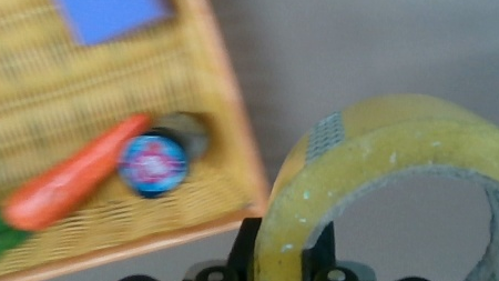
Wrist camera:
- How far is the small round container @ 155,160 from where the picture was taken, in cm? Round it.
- 31 cm
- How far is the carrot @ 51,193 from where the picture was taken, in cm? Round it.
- 36 cm
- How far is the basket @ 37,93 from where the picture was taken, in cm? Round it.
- 37 cm
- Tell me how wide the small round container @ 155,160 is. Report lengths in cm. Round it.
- 4 cm
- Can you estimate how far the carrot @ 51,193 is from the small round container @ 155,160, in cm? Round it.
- 12 cm
